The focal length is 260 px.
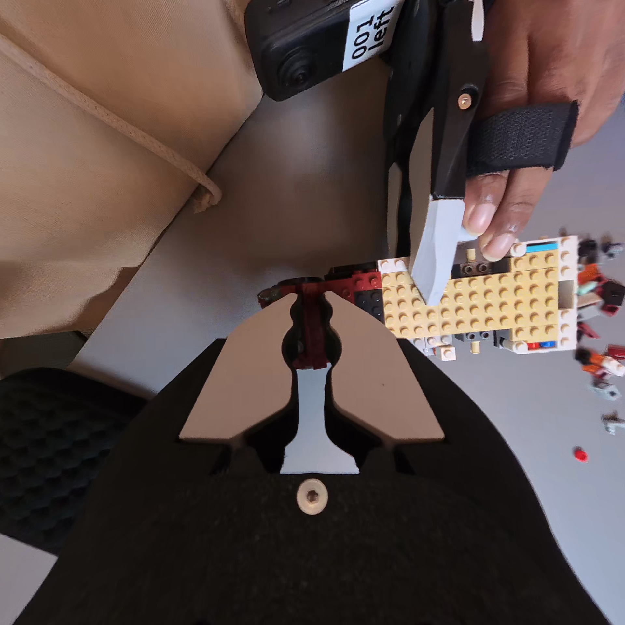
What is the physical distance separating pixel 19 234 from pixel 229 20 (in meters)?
0.183

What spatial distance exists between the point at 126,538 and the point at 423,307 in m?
0.150

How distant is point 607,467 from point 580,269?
157 mm

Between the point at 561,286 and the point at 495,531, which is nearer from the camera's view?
the point at 495,531

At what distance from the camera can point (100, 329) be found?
22.2cm

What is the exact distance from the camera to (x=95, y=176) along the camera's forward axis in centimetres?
15.7

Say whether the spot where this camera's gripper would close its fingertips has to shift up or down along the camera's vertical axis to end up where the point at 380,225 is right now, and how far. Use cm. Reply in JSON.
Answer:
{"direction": "up", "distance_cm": 6.4}

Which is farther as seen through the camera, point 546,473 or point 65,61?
point 546,473

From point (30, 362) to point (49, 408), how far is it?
163 millimetres

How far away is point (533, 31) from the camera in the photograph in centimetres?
10.8

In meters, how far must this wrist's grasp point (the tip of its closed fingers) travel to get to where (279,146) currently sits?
0.157

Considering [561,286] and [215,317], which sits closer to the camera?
[561,286]

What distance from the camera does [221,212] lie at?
0.223 metres

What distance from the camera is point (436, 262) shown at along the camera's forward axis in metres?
0.131

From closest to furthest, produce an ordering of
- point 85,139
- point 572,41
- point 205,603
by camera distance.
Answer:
point 205,603
point 572,41
point 85,139

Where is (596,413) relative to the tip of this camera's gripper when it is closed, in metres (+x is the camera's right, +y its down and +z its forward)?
(0.224, 0.088, 0.062)

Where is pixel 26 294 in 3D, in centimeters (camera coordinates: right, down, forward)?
(-19.7, -1.2, 18.1)

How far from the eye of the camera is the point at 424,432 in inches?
2.54

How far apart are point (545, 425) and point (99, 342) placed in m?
0.370

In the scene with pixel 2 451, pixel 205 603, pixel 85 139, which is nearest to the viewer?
pixel 205 603

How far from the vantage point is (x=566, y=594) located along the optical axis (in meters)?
0.041

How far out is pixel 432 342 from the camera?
0.510 ft

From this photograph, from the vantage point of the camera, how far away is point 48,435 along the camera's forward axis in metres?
0.201

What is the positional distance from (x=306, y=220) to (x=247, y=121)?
0.100 metres

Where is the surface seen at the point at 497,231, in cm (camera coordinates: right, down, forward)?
(9.1, -4.0, 12.8)

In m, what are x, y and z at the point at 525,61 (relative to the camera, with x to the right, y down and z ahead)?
(0.089, -0.105, 0.110)

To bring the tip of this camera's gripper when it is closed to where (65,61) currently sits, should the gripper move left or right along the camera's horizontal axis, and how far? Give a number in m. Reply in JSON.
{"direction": "left", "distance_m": 0.116}
